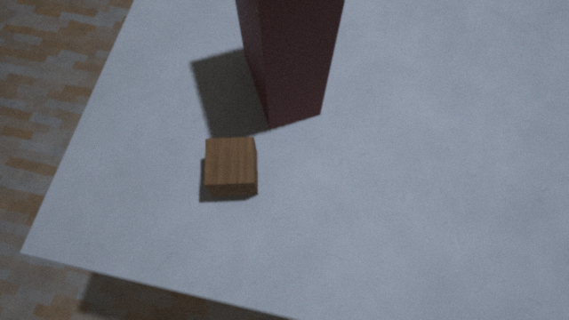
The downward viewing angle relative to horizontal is 71°.
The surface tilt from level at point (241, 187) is 89°.
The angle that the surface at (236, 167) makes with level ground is 0°.
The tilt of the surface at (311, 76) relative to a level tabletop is 90°.
